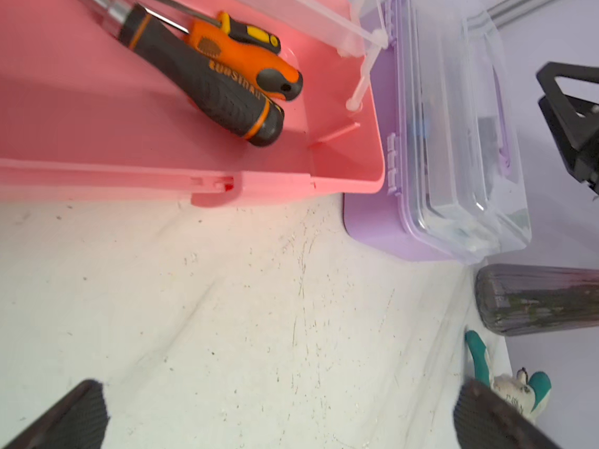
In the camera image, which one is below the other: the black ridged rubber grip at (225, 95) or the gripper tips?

In the camera image, the gripper tips are below the black ridged rubber grip at (225, 95).

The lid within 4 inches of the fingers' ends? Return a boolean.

False

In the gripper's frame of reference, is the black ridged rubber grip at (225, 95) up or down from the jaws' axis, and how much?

Just 1.5 inches up.

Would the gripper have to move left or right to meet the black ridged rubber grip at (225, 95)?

From what I can see, left.

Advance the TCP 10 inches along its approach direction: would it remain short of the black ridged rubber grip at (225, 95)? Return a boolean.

False

